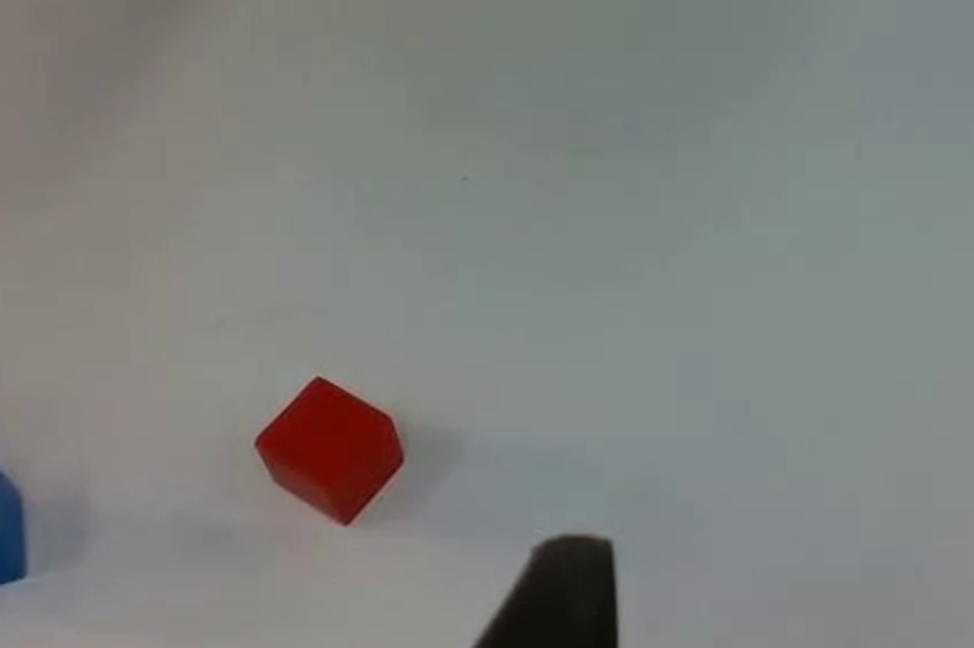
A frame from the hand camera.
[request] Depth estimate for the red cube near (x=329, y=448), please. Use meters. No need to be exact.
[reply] 0.41m
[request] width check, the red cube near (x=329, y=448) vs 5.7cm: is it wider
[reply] no
